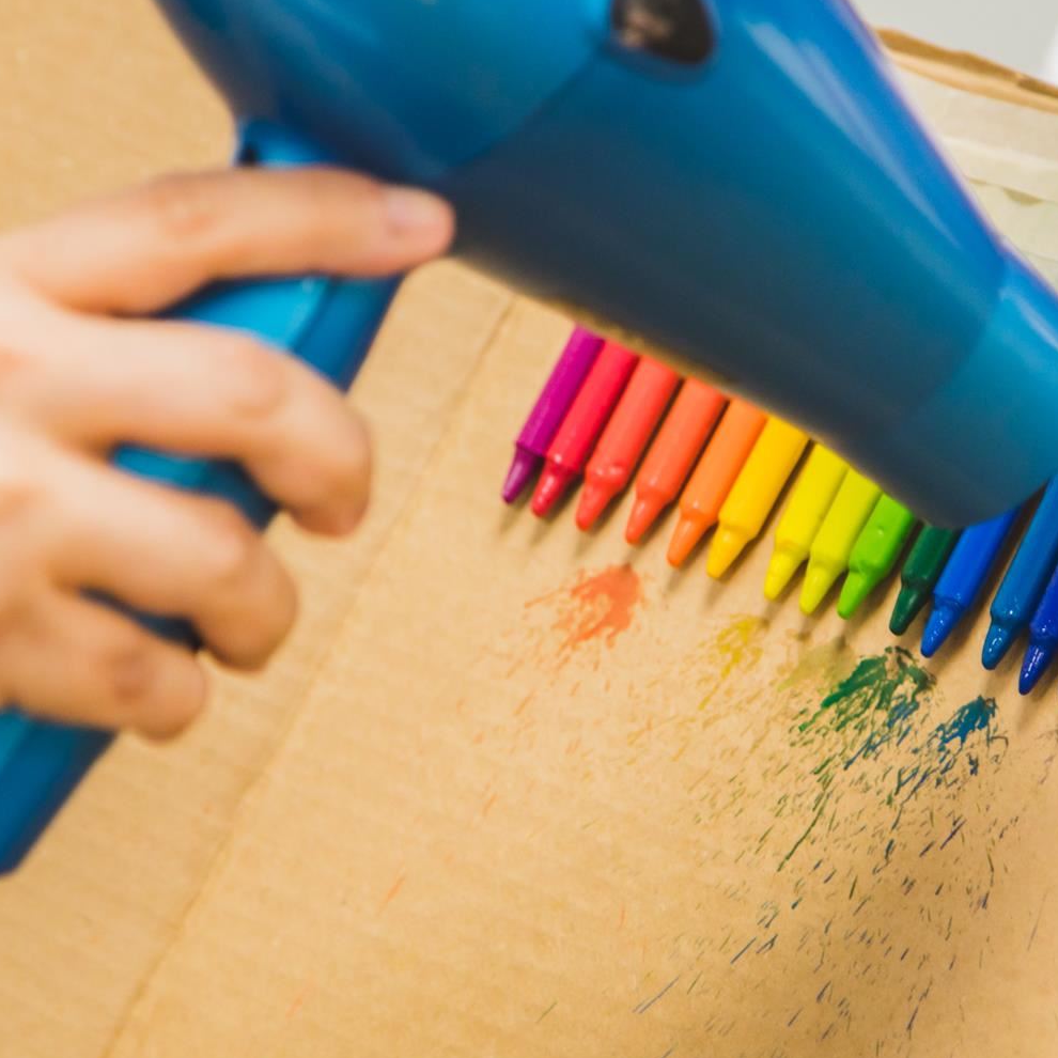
The actual distance between pixel column 642, row 297 and the red crayon at column 582, row 426 is close to 0.115 m.
Of pixel column 917, row 998 and the red crayon at column 582, row 426, the one nearer the lens is pixel column 917, row 998.
The estimated depth of pixel column 642, row 297 from the camera is 0.242 m.
Between pixel column 695, row 712 and pixel column 514, row 20, the nearer to the camera turns out to be pixel column 514, row 20.
The straight-line distance between pixel column 917, row 998 and pixel column 695, row 712 is 0.066 m.
